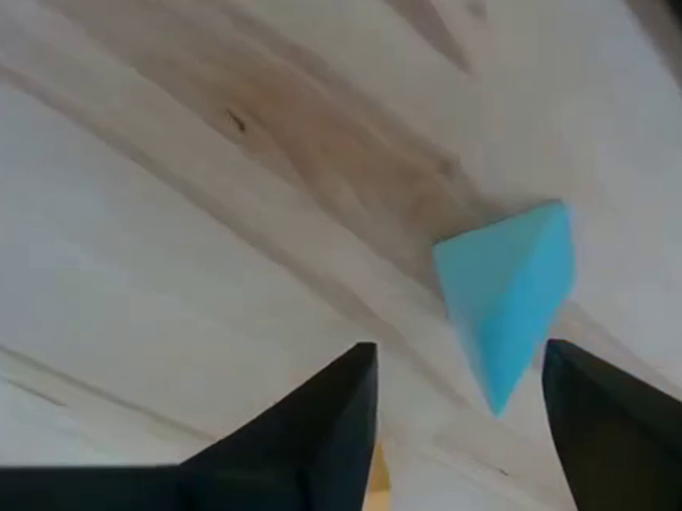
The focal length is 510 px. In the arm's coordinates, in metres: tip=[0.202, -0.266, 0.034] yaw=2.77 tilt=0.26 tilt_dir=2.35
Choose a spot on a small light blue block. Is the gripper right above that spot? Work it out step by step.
Small light blue block: at (505, 264)
Where the gripper would land: (408, 270)
Offset right in the image ≈ 0.025 m
Offset up in the image ≈ 0.004 m
Image right, in the arm's axes = (cos(yaw), sin(yaw)) = (cos(2.77), sin(2.77)) = (-0.932, 0.363)
Image up, in the arm's axes = (-sin(yaw), cos(yaw)) = (-0.363, -0.932)
Move = offset right · image right + offset up · image up = 0.025 · (-0.932, 0.363) + 0.004 · (-0.363, -0.932) = (-0.025, 0.005) m
Goal = tip + move = (0.202, -0.266) + (-0.025, 0.005) = (0.177, -0.261) m
Length of the move = √((-0.025)² + 0.005²) = 0.025 m
Lined up (within 0.02 m)? 0.025 ≥ 0.02, so no
